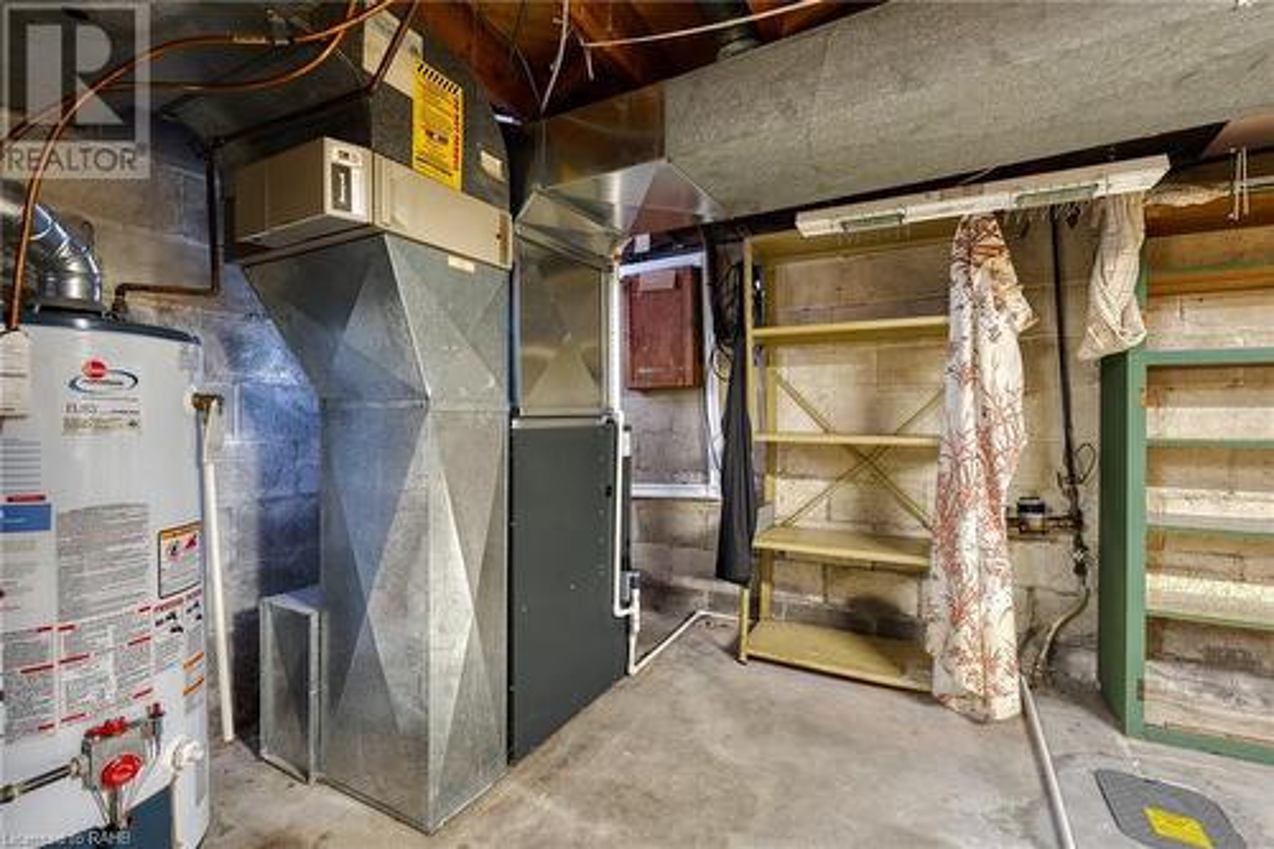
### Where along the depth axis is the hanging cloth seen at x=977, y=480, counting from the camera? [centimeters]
About 234.7 cm.

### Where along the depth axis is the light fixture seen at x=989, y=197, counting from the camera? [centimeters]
About 210.8 cm.

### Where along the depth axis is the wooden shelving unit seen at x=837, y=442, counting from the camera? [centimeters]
About 276.4 cm.

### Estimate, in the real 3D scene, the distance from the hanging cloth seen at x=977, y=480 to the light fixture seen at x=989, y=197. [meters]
About 0.955 m.

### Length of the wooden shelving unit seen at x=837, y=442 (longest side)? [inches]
About 73.7 in.

